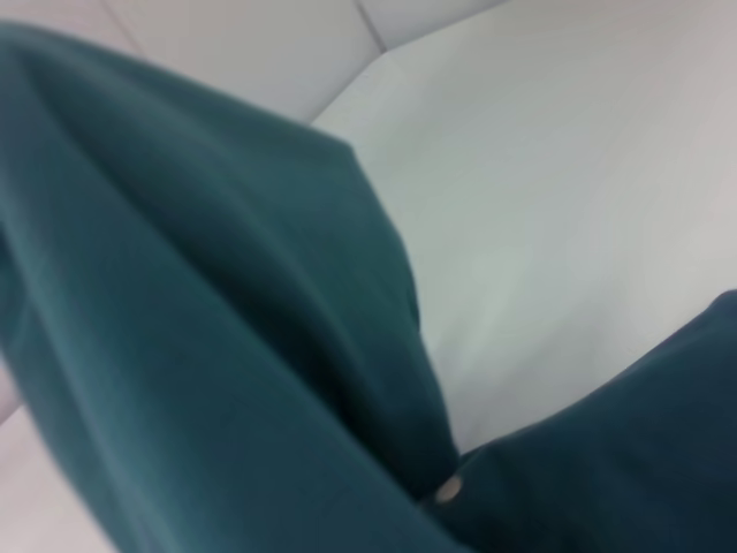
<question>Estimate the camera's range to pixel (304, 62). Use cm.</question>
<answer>111.3 centimeters</answer>
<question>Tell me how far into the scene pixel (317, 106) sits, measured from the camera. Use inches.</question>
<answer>44.4 inches</answer>
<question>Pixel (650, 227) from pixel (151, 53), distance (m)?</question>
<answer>0.743 meters</answer>
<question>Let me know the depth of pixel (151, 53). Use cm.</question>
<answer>93.6 centimeters</answer>
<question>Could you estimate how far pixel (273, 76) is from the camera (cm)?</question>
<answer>107.3 centimeters</answer>
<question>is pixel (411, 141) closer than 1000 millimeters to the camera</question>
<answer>yes</answer>
